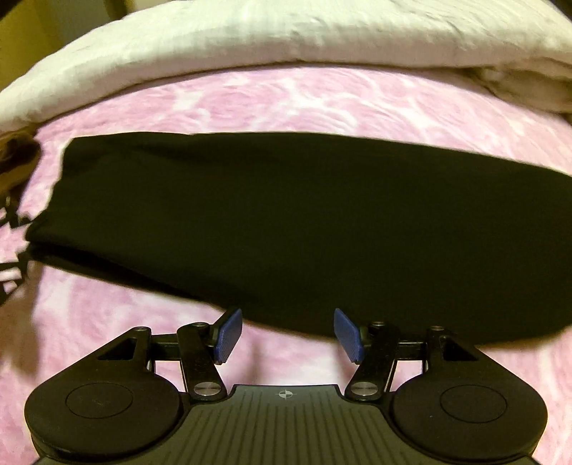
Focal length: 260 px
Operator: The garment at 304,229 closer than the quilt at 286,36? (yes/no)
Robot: yes
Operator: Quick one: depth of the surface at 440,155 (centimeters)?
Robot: 26.4 cm
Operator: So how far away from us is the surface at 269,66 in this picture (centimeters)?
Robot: 40.0 cm
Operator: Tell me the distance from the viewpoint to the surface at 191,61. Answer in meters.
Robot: 0.385 m
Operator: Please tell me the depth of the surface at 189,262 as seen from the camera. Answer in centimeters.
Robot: 23.1 cm
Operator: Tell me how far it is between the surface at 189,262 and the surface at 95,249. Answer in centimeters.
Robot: 12.0 cm
